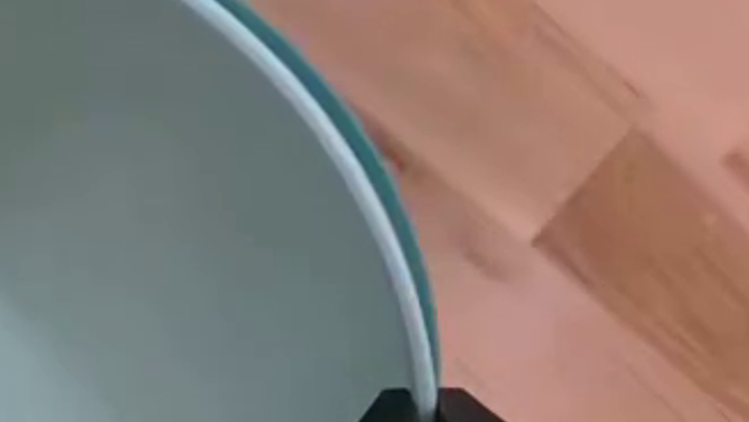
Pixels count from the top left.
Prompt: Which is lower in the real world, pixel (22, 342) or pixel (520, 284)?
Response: pixel (520, 284)

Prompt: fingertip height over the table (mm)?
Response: roughly 94 millimeters

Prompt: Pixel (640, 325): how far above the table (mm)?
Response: roughly 0 millimeters

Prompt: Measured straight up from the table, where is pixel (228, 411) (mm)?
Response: roughly 56 millimeters

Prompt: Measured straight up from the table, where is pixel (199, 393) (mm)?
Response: roughly 53 millimeters

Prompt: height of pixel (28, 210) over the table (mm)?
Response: roughly 48 millimeters

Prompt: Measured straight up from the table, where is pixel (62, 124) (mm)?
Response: roughly 55 millimeters

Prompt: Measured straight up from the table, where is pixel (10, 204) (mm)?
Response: roughly 48 millimeters

